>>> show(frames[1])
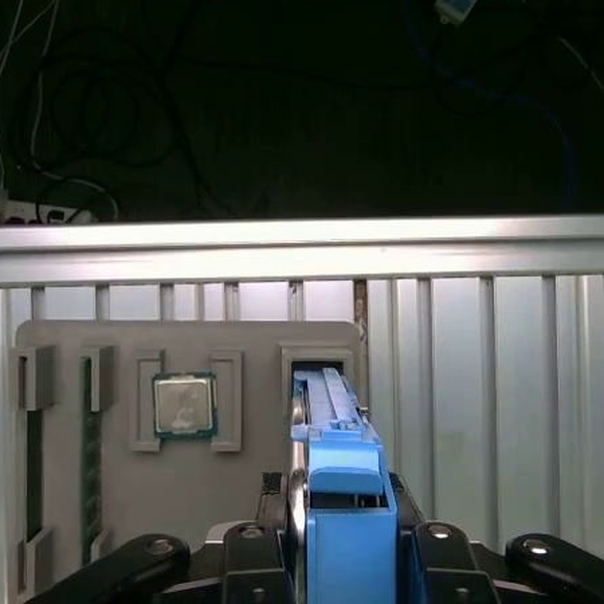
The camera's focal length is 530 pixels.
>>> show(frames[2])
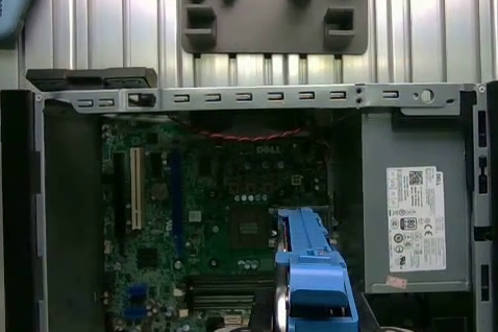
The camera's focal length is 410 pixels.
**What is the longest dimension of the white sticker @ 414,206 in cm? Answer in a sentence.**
In the real world, the longest dimension of the white sticker @ 414,206 is about 7.7 centimetres.

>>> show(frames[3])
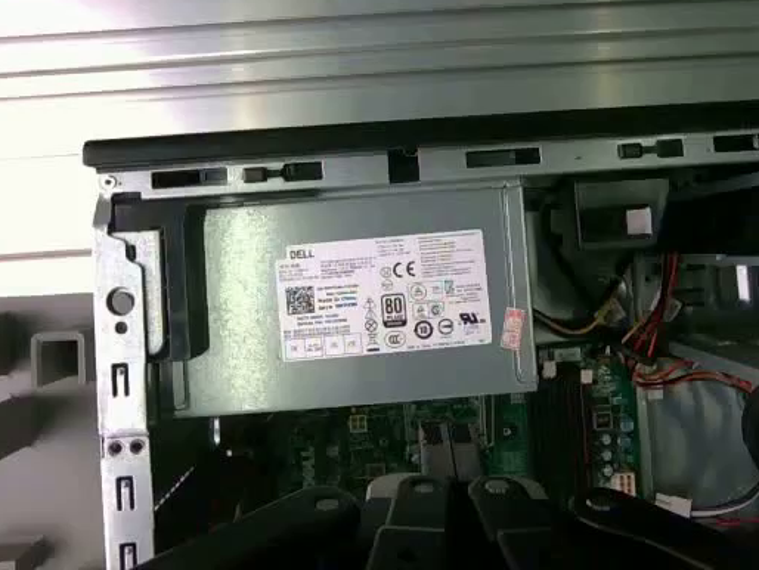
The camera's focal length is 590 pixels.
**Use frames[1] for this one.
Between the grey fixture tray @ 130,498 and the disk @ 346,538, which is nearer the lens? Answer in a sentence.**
Of the disk @ 346,538 and the grey fixture tray @ 130,498, the lower depth value goes to the disk.

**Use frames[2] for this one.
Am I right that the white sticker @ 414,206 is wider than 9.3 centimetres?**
no

